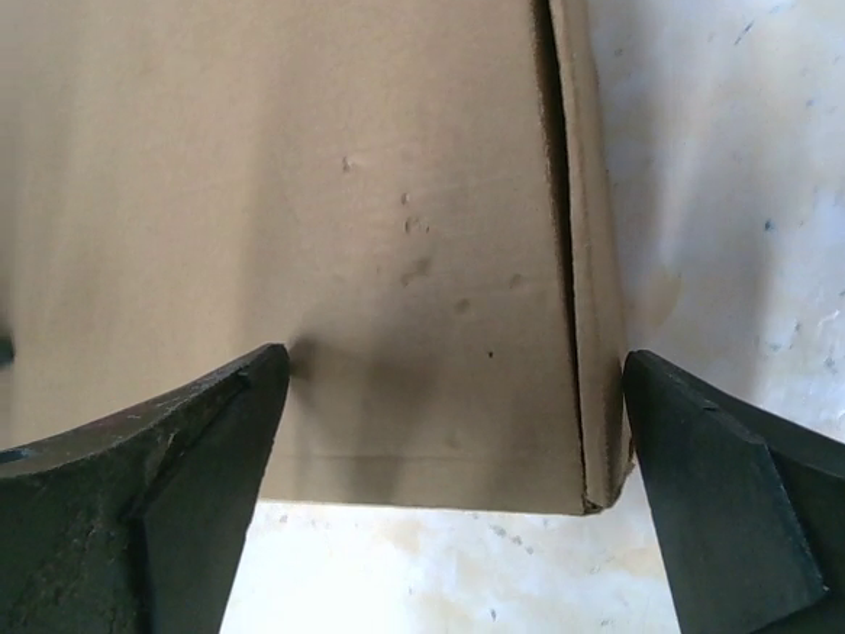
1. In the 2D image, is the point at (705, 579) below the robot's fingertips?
Yes.
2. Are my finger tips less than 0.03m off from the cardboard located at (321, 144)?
No.
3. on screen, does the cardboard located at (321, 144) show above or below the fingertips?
Above.
